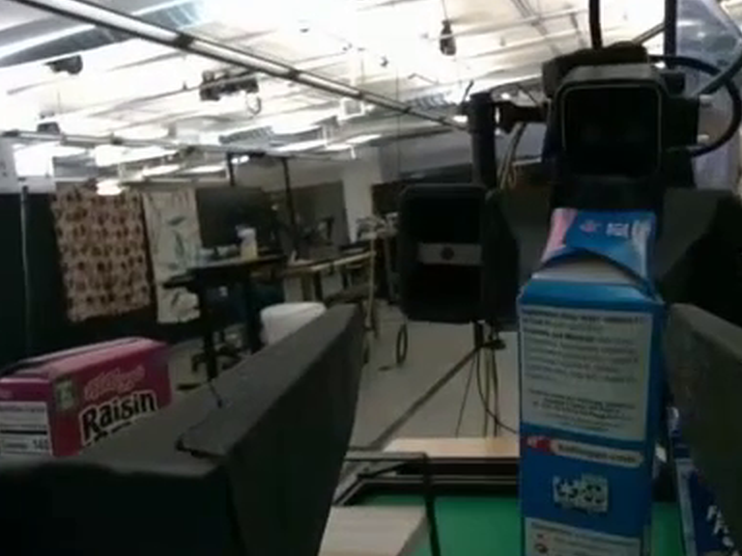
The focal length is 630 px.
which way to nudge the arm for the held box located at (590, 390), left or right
right
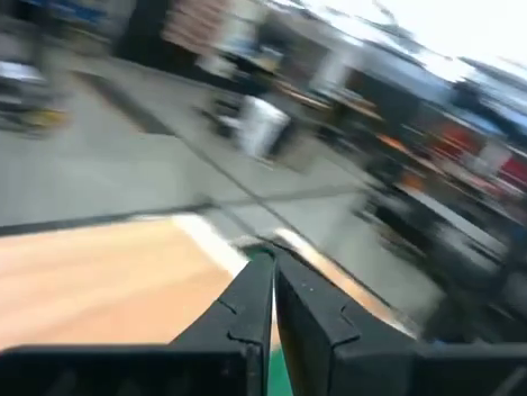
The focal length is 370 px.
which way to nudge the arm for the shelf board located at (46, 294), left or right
left
